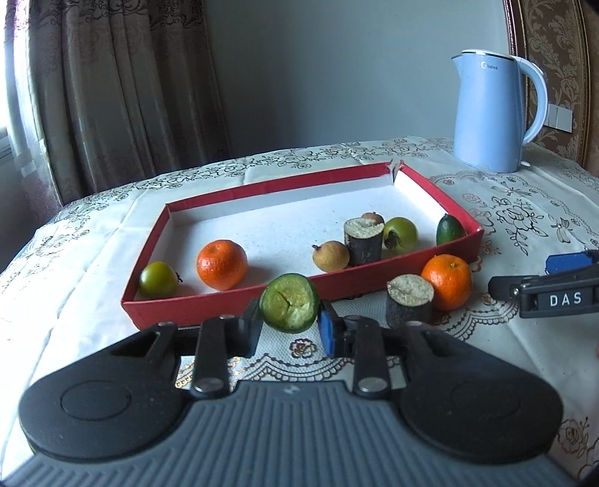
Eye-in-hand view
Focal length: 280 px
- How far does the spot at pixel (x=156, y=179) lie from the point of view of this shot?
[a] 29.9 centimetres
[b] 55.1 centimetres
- b
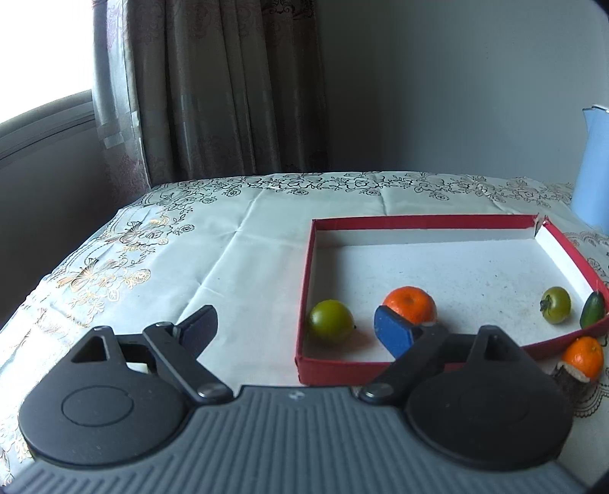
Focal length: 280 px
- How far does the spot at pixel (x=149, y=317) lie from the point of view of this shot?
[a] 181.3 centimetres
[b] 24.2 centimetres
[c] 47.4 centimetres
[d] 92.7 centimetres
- b
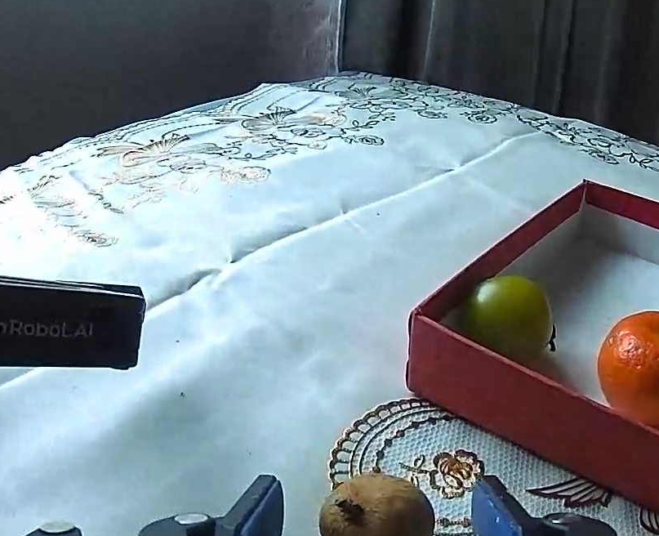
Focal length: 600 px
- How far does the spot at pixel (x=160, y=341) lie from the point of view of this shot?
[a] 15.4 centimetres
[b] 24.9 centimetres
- b
